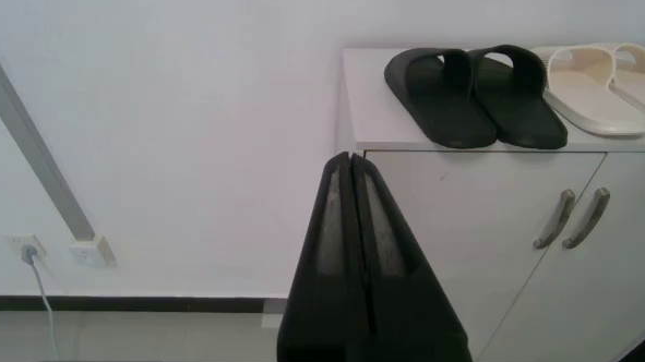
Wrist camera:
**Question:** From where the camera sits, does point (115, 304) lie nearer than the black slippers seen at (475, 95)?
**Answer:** nope

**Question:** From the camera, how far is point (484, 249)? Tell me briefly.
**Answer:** 0.416m.

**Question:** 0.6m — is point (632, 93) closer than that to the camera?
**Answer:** yep

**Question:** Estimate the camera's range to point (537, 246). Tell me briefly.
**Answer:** The camera is 0.408m from point (537, 246).

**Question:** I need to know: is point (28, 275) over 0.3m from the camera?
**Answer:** yep

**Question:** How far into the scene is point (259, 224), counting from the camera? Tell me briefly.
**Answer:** Around 0.739m.

